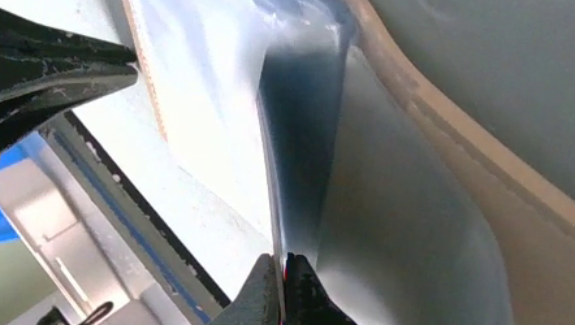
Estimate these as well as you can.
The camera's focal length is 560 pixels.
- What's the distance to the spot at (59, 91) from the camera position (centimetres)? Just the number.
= 17.6
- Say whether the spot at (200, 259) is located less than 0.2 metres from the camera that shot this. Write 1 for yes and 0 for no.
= 0
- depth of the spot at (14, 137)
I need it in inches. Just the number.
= 7.3
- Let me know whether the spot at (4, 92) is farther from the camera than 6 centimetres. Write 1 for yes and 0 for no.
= 1
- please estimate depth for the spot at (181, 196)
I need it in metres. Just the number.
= 0.257
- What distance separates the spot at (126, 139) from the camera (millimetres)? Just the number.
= 276
